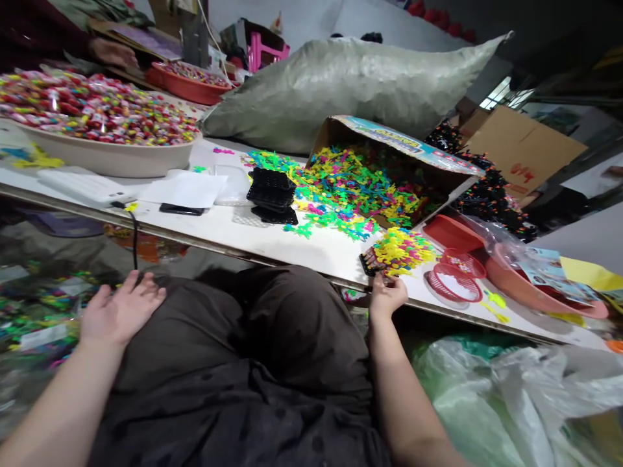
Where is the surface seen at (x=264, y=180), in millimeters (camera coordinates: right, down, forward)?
(-104, -157, 457)

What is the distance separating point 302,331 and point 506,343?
709mm

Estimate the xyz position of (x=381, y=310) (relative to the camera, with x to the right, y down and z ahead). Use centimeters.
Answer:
(13.5, 19.5, 38.3)

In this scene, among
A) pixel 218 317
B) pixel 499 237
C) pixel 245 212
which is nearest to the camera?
pixel 218 317

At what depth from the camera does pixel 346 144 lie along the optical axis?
0.76m

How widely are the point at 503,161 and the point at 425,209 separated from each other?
106.3 cm

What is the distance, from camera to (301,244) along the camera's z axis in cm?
49.5

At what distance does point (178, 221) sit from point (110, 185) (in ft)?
0.49

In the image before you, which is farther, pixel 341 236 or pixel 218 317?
pixel 341 236

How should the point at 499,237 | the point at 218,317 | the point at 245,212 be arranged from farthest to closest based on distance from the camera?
the point at 499,237
the point at 245,212
the point at 218,317

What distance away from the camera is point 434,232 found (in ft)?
2.48

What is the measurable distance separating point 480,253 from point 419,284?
1.429ft

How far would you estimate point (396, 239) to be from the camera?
41.4 centimetres

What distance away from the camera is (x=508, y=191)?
137.4cm

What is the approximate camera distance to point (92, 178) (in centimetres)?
40.6

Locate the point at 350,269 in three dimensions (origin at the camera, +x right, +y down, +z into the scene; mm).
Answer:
(93, 114, 478)

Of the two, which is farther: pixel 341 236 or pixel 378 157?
pixel 378 157

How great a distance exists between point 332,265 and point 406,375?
0.27m

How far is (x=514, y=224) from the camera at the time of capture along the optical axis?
90.7 cm

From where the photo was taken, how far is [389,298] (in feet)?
1.30

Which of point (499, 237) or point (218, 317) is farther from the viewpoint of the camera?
point (499, 237)

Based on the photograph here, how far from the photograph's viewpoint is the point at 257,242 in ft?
1.50

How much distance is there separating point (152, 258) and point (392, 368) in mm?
1032
